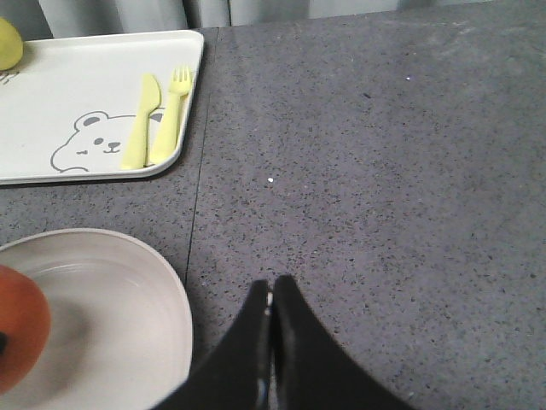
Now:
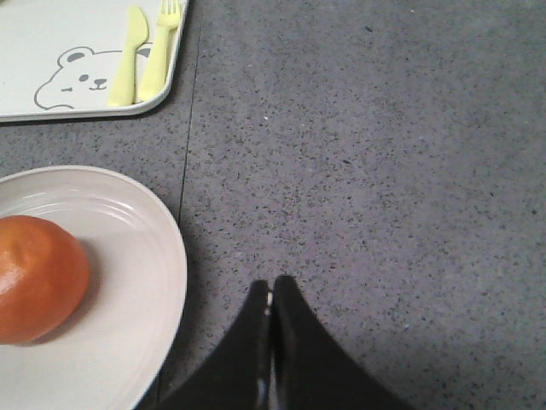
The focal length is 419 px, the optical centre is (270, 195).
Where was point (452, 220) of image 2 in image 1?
[453, 284]
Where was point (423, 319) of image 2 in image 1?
[427, 386]
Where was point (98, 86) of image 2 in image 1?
[112, 149]
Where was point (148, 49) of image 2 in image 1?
[160, 114]
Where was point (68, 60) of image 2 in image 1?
[84, 124]
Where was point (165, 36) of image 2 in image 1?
[177, 102]
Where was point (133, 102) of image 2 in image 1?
[144, 165]
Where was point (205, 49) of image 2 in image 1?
[213, 114]
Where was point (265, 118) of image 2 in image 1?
[270, 180]
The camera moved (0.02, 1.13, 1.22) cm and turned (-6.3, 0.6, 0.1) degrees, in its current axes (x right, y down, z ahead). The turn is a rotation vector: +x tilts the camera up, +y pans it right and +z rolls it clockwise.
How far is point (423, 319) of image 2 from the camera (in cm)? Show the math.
Match in image 1: (427, 386)
Lens distortion: small
Without the rotation = (427, 386) rotated by (6.3, -0.6, -0.1) degrees = (416, 332)
Shift in y = 332 - 319 = 13 px
Pixels from centre = 332 - 195 = 137 px
Depth = (focal length × move down - pixels from centre × move ahead) / shift = (419 × 1.13 - 137 × 1.22) / 13 = (473.47 - 167.14) / 13 = 306.33 / 13 = 23.6 cm
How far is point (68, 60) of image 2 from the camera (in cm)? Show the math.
Match in image 1: (84, 124)
Lens distortion: small
Without the rotation = (84, 124) rotated by (6.3, -0.6, -0.1) degrees = (74, 75)
Shift in y = 75 - 60 = 15 px
Pixels from centre = 75 - 195 = -120 px
Depth = (focal length × move down - pixels from centre × move ahead) / shift = (419 × 1.13 - (-120) × 1.22) / 15 = (473.47 - (-146.4)) / 15 = 619.87 / 15 = 41.3 cm
